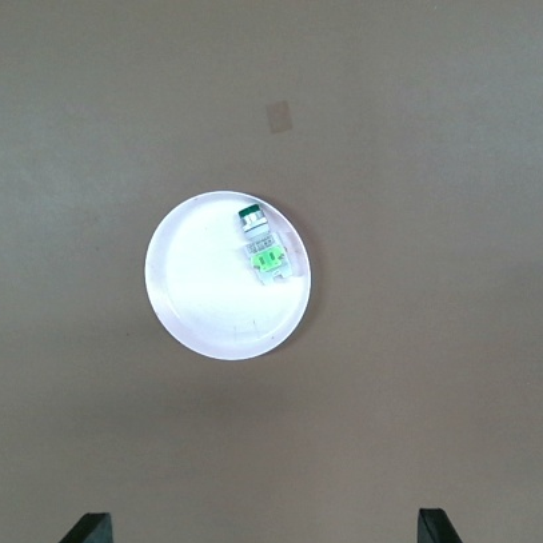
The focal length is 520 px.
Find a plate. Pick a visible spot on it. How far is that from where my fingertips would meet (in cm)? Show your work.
Where the fingertips would meet: at (269, 521), depth ~ 16.4 cm
Plate: at (210, 299), depth ~ 58.6 cm
Forward = object depth - fingertip depth = 58.6 - 16.4 = 42.2 cm
Right of the fingertips ~ -9.3 cm
Down from the fingertips ~ -9.2 cm
Total distance = sqrt(forward**2 + right**2 + down**2) = sqrt(42.2**2 + (-9.3)**2 + (-9.2)**2) = 44.2 cm
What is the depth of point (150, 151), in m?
0.558
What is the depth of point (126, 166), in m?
0.565
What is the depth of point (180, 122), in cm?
54.7
